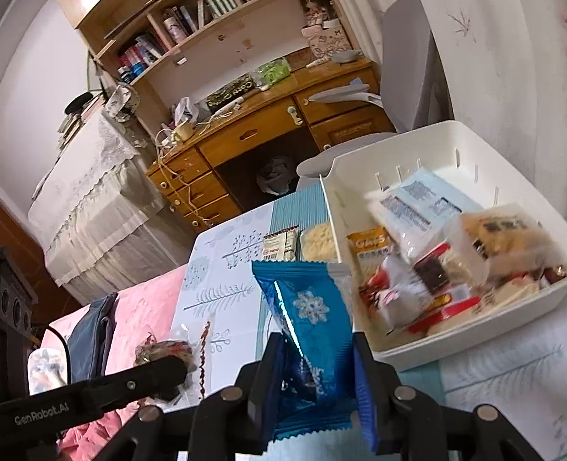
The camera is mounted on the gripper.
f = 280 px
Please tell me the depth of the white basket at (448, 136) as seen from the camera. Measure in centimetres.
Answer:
Approximately 37.3 centimetres.
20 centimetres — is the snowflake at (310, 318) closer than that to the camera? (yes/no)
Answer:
yes
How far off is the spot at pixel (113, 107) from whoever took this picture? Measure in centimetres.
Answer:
Depth: 118.2 centimetres.
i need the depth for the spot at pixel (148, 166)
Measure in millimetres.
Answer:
1410 millimetres from the camera.
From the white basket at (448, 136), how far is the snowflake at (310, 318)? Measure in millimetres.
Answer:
It comes to 415 millimetres.
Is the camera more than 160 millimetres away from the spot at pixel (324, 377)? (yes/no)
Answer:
no
